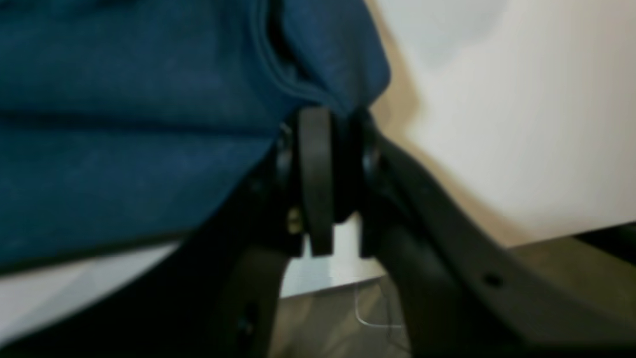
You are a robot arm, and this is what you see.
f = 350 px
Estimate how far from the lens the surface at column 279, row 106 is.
11.8 cm
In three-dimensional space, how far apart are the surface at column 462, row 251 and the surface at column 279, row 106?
7.8 cm
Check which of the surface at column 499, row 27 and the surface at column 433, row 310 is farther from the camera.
the surface at column 499, row 27
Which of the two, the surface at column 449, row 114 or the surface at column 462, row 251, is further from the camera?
the surface at column 449, row 114
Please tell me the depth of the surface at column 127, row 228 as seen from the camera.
12.3 cm
